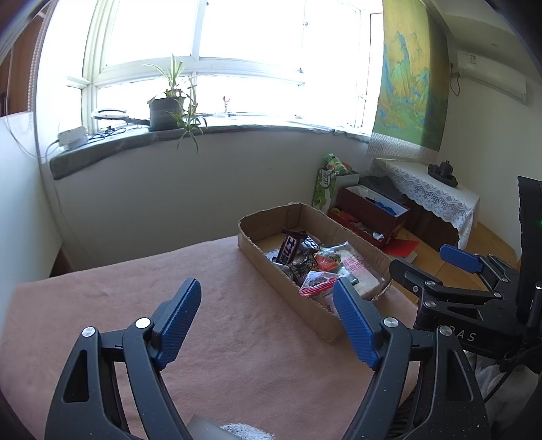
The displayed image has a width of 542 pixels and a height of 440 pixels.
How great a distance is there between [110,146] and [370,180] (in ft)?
4.053

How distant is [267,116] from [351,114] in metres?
1.009

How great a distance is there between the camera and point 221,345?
23.7 centimetres

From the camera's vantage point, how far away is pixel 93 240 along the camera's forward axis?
0.592m

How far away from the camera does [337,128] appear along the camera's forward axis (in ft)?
2.951

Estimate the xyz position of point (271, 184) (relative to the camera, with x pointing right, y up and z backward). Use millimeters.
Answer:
(19, 174, -892)

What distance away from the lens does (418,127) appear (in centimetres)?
118.6

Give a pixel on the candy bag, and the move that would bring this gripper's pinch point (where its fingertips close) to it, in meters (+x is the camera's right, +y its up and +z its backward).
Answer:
[317, 284], offset (0.061, -0.038, -0.111)

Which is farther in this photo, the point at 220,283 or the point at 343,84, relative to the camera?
the point at 343,84

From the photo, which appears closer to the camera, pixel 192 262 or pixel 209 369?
pixel 209 369

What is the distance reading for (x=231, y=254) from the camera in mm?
390

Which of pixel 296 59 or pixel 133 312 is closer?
pixel 133 312

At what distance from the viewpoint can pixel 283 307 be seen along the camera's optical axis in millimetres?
297

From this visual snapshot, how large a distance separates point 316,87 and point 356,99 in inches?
21.63

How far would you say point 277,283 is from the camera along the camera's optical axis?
0.306 m

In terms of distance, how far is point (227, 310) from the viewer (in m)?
0.286

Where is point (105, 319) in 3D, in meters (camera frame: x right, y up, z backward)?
(-0.252, -0.147, -0.228)

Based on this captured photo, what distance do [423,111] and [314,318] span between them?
5.928 ft
